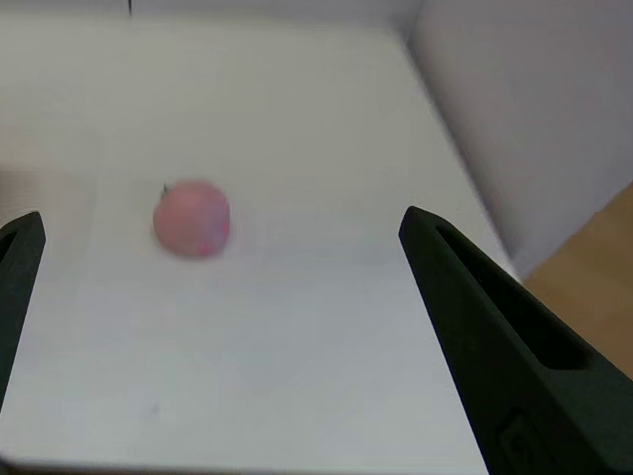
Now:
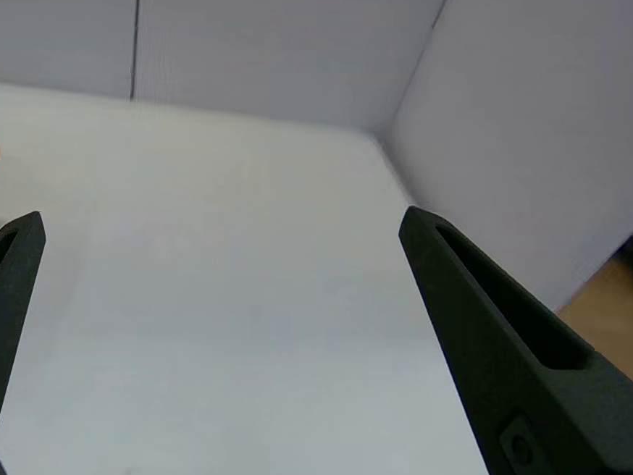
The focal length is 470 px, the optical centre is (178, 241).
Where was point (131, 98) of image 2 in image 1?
[129, 15]
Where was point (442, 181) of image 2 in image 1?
[466, 88]
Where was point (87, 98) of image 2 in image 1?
[81, 18]
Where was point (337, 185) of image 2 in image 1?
[353, 99]
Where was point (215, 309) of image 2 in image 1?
[227, 249]
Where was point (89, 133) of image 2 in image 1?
[87, 61]
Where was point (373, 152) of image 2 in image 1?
[392, 55]
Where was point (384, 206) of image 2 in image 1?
[403, 119]
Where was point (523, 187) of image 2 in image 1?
[553, 98]
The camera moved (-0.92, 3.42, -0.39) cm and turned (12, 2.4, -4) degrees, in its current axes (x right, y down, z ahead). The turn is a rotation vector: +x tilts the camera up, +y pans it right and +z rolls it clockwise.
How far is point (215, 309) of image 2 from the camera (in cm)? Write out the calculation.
Match in image 1: (227, 249)
Lens distortion: small
Without the rotation = (227, 249) rotated by (-12, -2.4, 4) degrees = (204, 352)
Parallax in y = 352 − 309 = 43 px
Pixels from centre = 352 − 241 = 111 px
Depth = (focal length × move down − pixels from centre × move ahead) / parallax = (470 × 3.42 − 111 × (-0.39)) / 43 = (1607.4 − (-43.29)) / 43 = 1650.69 / 43 = 38.4 cm
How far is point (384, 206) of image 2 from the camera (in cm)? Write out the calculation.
Match in image 1: (403, 119)
Lens distortion: small
Without the rotation = (403, 119) rotated by (-12, -2.4, 4) degrees = (378, 236)
Parallax in y = 236 − 206 = 30 px
Pixels from centre = 236 − 241 = -5 px
Depth = (focal length × move down − pixels from centre × move ahead) / parallax = (470 × 3.42 − (-5) × (-0.39)) / 30 = (1607.4 − 1.95) / 30 = 1605.45 / 30 = 53.5 cm
